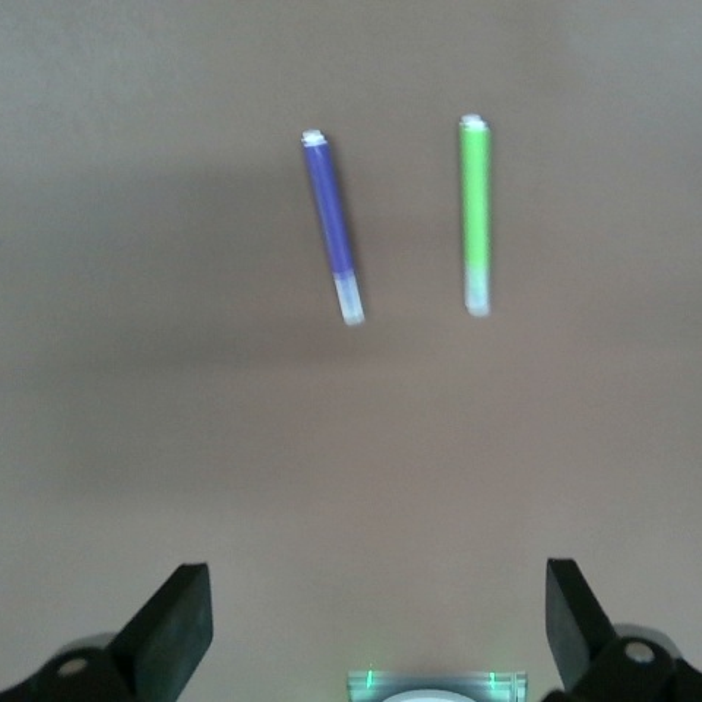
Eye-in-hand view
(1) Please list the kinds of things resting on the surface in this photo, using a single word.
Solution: Pens
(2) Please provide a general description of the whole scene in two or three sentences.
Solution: Two pen-like objects, one purple-blue and one green, lie apart on a plain greyish-brown surface. The dark fingers of a gripper are visible at the lower left and lower right corners. A pale, translucent part is partly visible at the bottom edge between them.
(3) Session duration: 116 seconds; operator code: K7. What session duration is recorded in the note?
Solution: The recorded session duration is 116 seconds.
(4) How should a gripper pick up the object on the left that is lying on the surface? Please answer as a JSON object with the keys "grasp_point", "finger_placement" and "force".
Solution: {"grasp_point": "middle of the body", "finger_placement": "one finger on each long side", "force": "gentle but firm"}
(5) Approach-axis distance from fingertips to the purple-blue pen at 331,225, please. I need it in centimeters. Digits only.
Solution: 24.3
(6) Along the gripper's pointing direction, how far is the fingertip plane from the green pen at 476,217 in centimeters? Digits only.
Solution: 23.9
